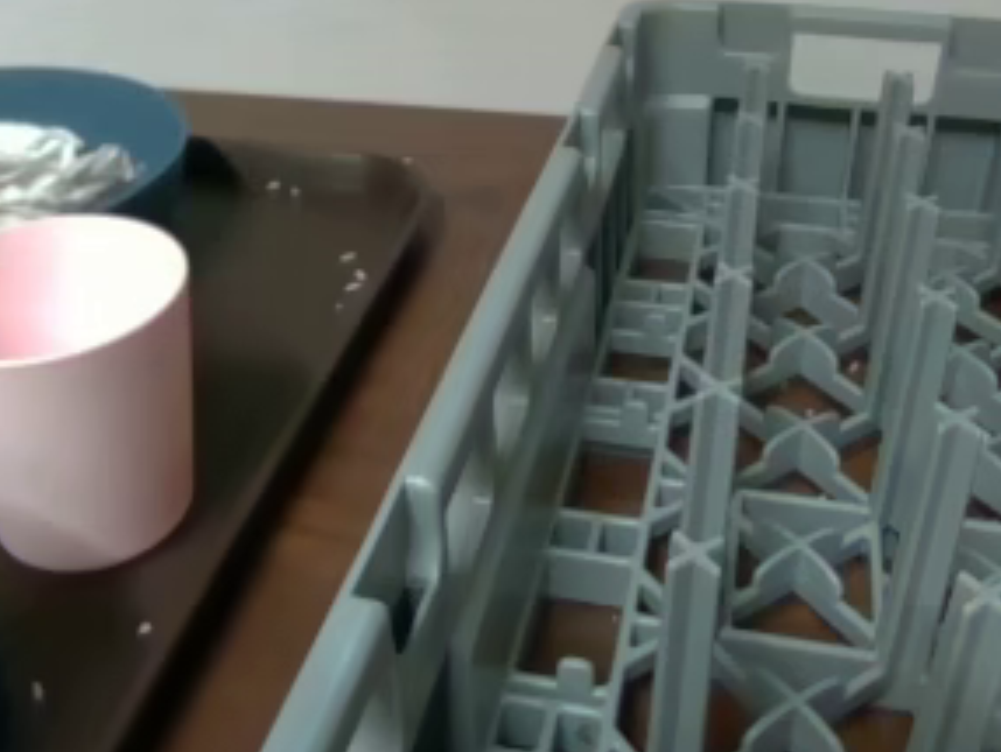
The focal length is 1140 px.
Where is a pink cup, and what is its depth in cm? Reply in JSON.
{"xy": [40, 320], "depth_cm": 33.6}
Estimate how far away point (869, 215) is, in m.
0.46
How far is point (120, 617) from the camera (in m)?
0.31
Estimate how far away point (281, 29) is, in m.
0.63
